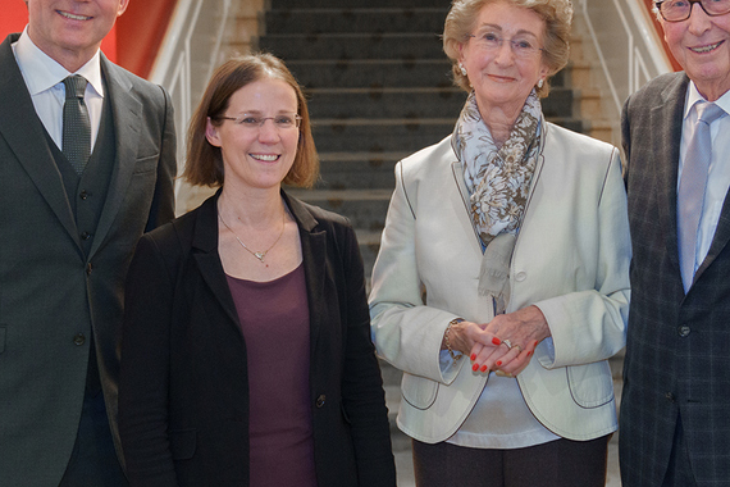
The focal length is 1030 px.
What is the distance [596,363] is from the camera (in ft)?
6.37

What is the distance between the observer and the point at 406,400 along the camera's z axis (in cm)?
200

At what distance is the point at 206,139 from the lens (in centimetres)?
182

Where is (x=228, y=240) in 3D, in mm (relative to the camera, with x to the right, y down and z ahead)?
(-234, -5, 1769)

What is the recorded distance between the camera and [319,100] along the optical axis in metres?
6.44

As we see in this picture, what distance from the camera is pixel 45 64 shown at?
185cm

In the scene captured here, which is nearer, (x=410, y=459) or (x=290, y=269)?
(x=290, y=269)

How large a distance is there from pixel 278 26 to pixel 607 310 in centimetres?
552

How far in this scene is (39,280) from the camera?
1782 millimetres

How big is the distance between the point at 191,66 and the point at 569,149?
14.0 feet

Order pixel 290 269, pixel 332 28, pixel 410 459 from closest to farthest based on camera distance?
pixel 290 269
pixel 410 459
pixel 332 28

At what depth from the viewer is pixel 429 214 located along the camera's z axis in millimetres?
1948

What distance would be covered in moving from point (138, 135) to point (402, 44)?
512 centimetres

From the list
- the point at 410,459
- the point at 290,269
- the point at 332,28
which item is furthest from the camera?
the point at 332,28

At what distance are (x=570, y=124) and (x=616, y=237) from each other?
14.1 ft

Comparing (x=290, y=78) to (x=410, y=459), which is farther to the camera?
(x=410, y=459)

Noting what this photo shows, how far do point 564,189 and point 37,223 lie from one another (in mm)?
943

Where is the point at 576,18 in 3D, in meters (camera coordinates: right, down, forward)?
(1.40, -1.48, 6.83)

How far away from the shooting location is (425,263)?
1952mm

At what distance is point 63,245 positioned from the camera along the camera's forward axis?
1790mm

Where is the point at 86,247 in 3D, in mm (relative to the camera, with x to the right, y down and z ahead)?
(-490, 8, 1812)

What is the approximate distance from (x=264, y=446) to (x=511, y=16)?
88cm

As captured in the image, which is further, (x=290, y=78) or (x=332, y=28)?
(x=332, y=28)
